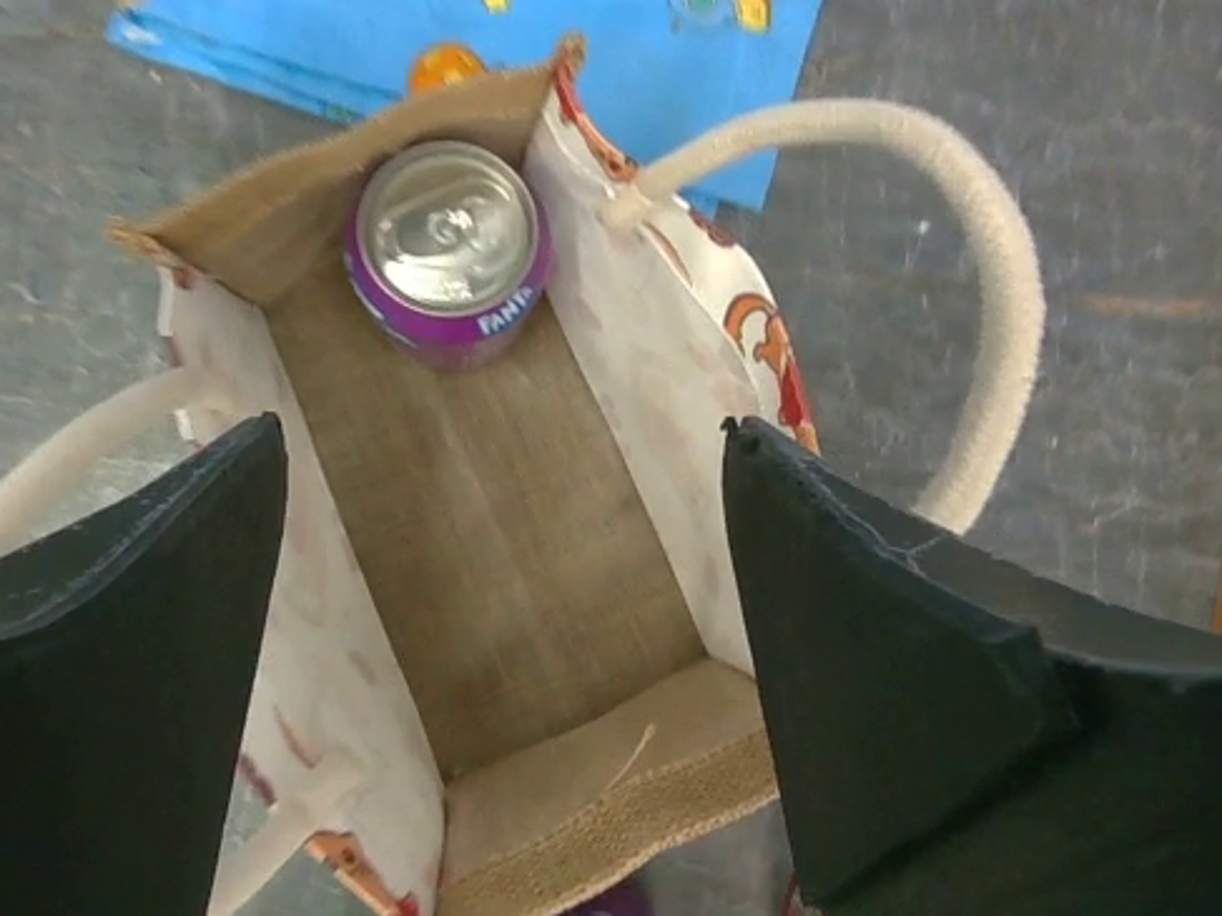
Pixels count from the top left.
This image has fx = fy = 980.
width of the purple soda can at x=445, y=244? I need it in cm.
Approx. 6.3cm
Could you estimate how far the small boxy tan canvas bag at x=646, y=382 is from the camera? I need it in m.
Approx. 0.346m
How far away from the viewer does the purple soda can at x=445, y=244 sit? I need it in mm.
Approx. 296mm
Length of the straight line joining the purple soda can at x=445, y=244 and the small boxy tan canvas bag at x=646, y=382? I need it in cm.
Approx. 9.5cm
